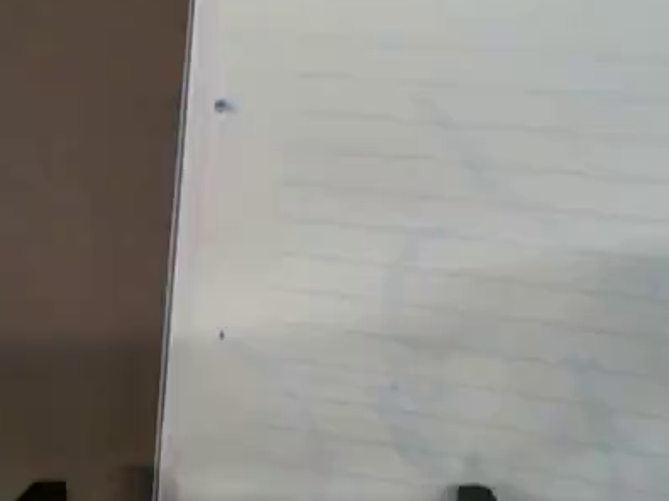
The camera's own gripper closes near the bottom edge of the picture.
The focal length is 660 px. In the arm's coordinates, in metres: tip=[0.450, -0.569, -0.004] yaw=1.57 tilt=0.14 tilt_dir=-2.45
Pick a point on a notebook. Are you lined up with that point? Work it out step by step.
Notebook: at (505, 234)
Where the gripper would land: (264, 494)
Error right in the picture ≈ 0.054 m
Error up in the picture ≈ 0.061 m
Picture right, in the arm's axes = (cos(yaw), sin(yaw)) = (cos(1.57), sin(1.57)) = (0.001, 1.000)
Picture up, in the arm's axes = (-sin(yaw), cos(yaw)) = (-1.000, 0.001)
Move = error right × picture right + error up × picture up = 0.054 × (0.001, 1.000) + 0.061 × (-1.000, 0.001) = (-0.061, 0.054) m
Target = tip + move = (0.450, -0.569) + (-0.061, 0.054) = (0.389, -0.515) m
Length of the move = √((-0.061)² + 0.054²) = 0.081 m
Lined up (within 0.02 m)? 0.081 ≥ 0.02, so no
